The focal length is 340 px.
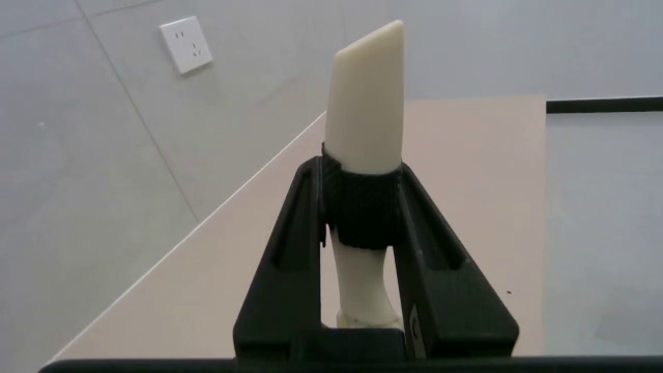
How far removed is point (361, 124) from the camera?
0.088 metres

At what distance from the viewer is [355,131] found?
0.290 ft

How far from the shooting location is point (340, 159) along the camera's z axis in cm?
9.3
